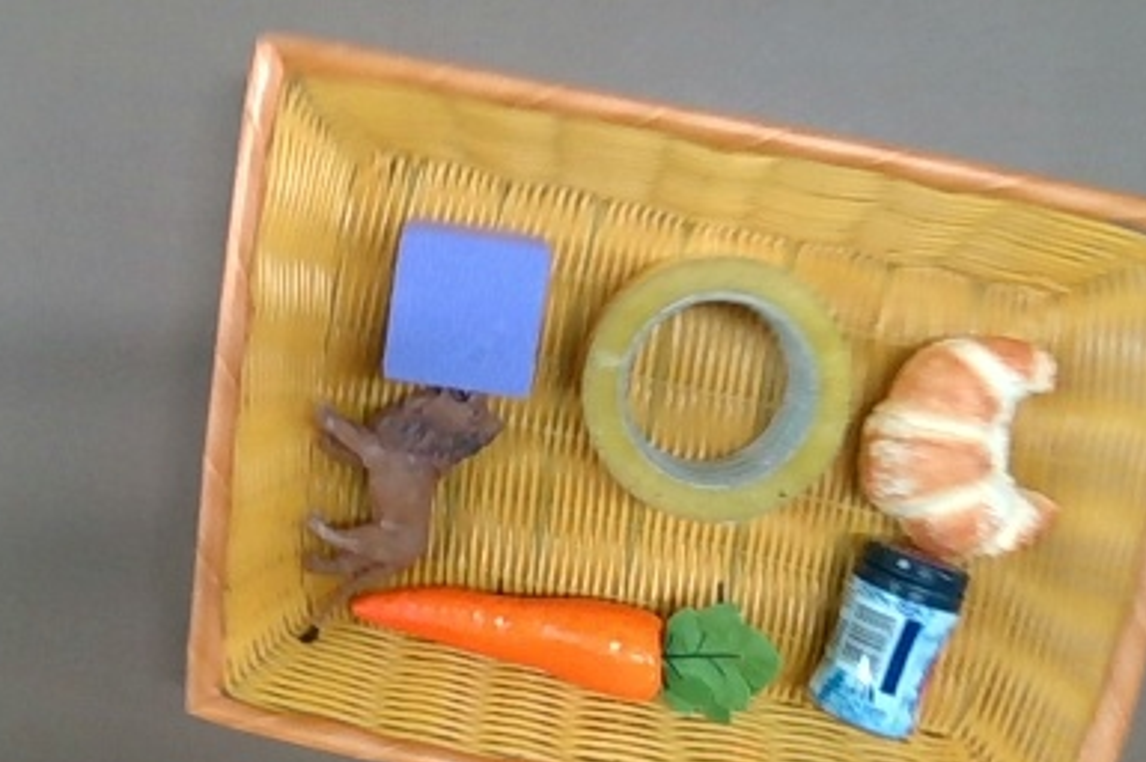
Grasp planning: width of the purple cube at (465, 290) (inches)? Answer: It's about 2.3 inches across.
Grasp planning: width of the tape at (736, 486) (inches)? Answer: It's about 4.4 inches across.
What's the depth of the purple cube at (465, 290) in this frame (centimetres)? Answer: Depth: 44.9 centimetres.
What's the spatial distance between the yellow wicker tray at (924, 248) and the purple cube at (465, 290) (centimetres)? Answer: Roughly 20.0 centimetres.
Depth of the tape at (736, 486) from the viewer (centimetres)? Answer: It's about 48.2 centimetres away.
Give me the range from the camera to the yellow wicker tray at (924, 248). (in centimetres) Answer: Close to 49.0 centimetres.
